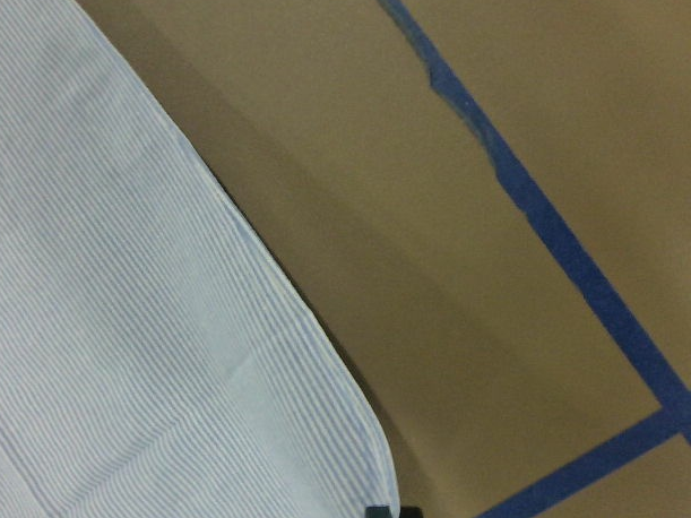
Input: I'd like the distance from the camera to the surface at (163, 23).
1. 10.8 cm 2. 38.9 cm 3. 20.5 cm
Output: 3. 20.5 cm
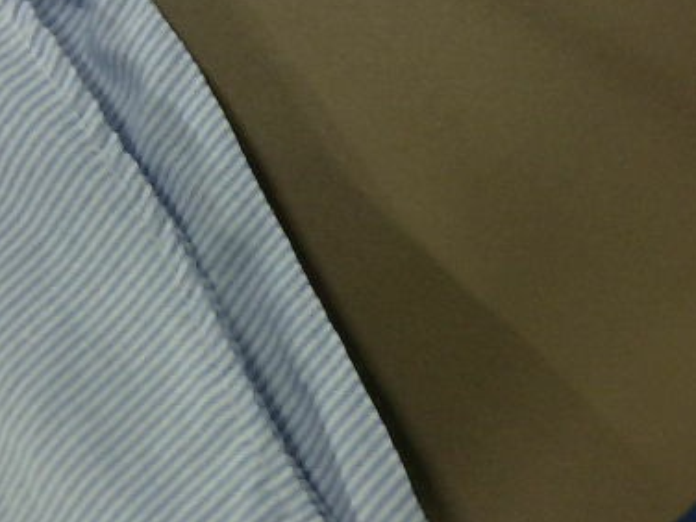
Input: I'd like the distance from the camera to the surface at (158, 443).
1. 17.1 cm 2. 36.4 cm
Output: 1. 17.1 cm
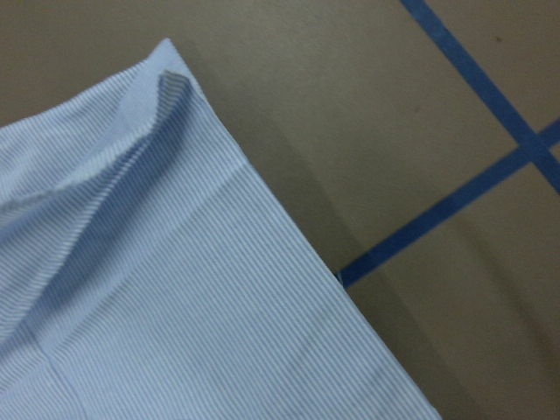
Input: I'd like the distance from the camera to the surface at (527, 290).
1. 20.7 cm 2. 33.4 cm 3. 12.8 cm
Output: 1. 20.7 cm
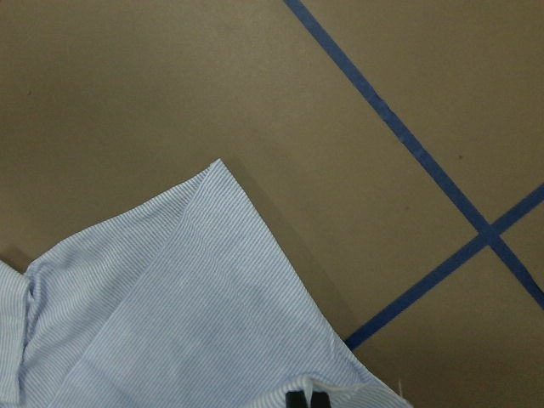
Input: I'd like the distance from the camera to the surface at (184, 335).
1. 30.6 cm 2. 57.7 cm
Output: 1. 30.6 cm
